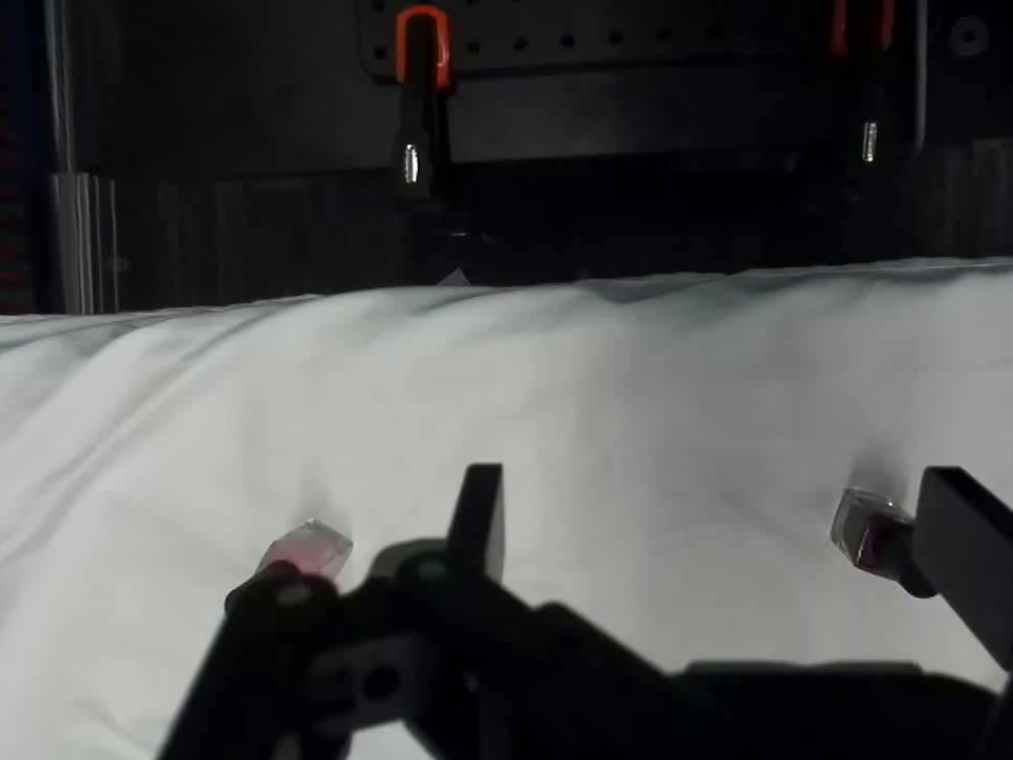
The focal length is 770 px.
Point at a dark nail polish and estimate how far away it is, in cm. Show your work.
Location: (863, 532)
Opposite edges: (873, 575), (904, 512)
Apparent span = √((904 − 873)² + (575 − 512)²) = 70 px
True span ≈ 3.0 cm
Distance = focal length × true span ÷ apparent span = 770 × 3.0 ÷ 70 = 33.0 cm
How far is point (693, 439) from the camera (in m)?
0.38
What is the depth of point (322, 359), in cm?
39.4
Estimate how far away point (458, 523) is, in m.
0.13
